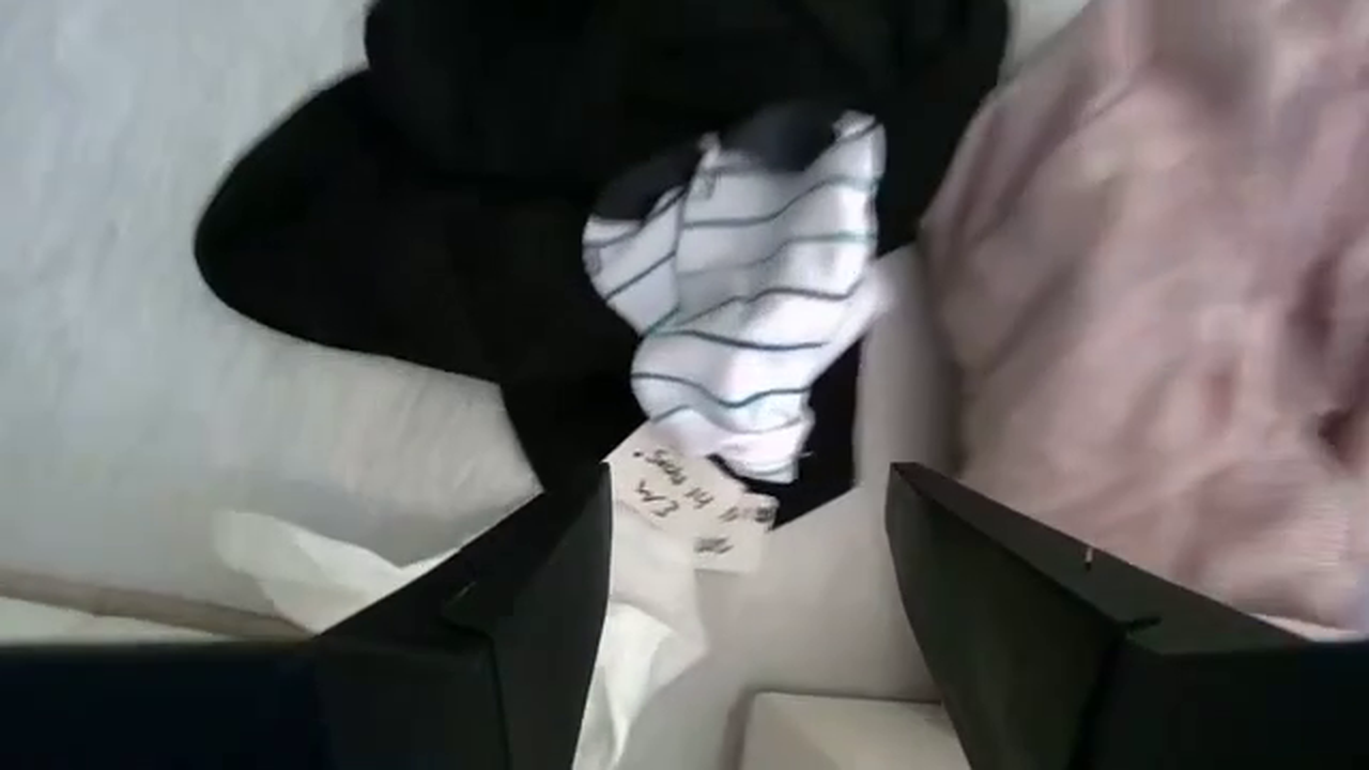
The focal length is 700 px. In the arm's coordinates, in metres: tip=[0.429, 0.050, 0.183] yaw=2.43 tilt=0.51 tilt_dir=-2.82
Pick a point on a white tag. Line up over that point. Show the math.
White tag: pixel (672, 488)
Spot straight below the gripper: (588, 462)
Offset right in the picture ≈ 0.033 m
Offset up in the picture ≈ -0.010 m
Picture right, in the arm's axes = (cos(yaw), sin(yaw)) = (cos(2.43), sin(2.43)) = (-0.757, 0.653)
Picture up, in the arm's axes = (-sin(yaw), cos(yaw)) = (-0.653, -0.757)
Move = offset right * picture right + offset up * picture up = 0.033 * (-0.757, 0.653) + (-0.010) * (-0.653, -0.757) = (-0.018, 0.029) m
Goal = tip + move = (0.429, 0.050) + (-0.018, 0.029) = (0.411, 0.079) m
Length of the move = sqrt((-0.018)^2 + 0.029^2) = 0.034 m
Lined up before the move (within 0.02 m)? 0.034 >= 0.02, so no
